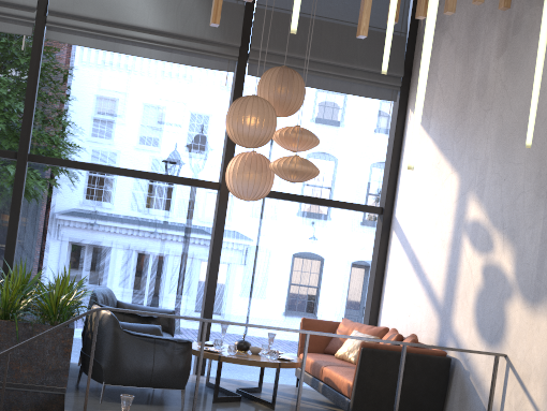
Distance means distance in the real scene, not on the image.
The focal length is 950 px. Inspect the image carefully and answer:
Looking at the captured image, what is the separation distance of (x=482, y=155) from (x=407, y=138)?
6.71 feet

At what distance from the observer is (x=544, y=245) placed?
22.9ft

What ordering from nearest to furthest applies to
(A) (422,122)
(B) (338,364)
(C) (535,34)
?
(C) (535,34), (B) (338,364), (A) (422,122)

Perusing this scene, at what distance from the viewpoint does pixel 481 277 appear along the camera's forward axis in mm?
7944

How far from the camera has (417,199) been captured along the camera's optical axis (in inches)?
382

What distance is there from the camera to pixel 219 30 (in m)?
10.0

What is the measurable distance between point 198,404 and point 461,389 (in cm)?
226

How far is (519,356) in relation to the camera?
7.06 metres

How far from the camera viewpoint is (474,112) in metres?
8.61

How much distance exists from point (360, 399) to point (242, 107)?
276 centimetres

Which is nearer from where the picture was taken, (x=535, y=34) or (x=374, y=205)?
(x=535, y=34)

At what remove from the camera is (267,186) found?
9.05m

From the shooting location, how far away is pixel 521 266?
23.8 ft

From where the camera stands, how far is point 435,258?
29.5 feet

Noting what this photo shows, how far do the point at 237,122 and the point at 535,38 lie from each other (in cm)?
264

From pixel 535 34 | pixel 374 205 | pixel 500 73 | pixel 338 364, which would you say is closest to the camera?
pixel 535 34

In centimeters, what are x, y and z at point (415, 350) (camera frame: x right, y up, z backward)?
(122, -124, -810)

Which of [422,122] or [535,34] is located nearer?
[535,34]

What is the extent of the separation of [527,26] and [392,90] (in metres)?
2.75

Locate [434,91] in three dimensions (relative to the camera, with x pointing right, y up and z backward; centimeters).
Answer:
(164, 115, -969)

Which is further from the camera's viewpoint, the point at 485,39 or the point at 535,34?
the point at 485,39

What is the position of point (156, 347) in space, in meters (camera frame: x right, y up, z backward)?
(-0.96, -1.16, -7.73)

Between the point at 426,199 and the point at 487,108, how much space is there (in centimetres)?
141
